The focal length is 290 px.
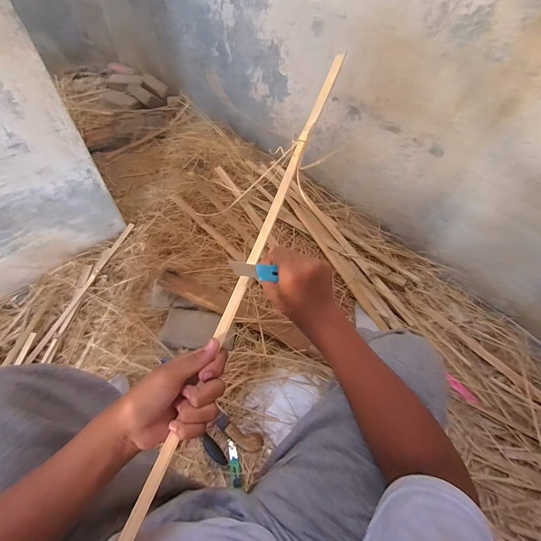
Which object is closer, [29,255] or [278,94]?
[29,255]

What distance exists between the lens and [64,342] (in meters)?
0.836

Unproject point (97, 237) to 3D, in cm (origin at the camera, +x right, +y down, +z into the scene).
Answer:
(-59.9, -11.9, 98.3)

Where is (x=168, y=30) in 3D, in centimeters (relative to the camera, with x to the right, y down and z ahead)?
(-49.7, -117.3, 132.5)

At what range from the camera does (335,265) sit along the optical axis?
39.36 inches

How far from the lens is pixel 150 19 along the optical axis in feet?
4.438

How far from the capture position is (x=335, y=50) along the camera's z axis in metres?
0.818

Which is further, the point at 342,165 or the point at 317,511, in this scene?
the point at 342,165

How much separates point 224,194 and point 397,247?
679 millimetres

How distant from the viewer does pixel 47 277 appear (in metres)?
0.918

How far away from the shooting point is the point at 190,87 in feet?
4.707

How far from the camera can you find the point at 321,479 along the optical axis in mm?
408

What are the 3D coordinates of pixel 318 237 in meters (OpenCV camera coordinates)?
(0.169, -0.122, 1.045)

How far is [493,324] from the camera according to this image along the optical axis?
0.907m

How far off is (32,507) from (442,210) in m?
1.057

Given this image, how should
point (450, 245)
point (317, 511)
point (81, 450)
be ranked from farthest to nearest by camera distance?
point (450, 245), point (317, 511), point (81, 450)

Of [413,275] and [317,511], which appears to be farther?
[413,275]

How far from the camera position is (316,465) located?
0.421m

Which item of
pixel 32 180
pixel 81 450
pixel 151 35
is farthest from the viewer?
pixel 151 35

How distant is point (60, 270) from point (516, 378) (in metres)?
1.392

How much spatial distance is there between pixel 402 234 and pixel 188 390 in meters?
0.947

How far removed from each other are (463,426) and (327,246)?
24.06 inches

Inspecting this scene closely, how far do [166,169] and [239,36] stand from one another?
599 mm
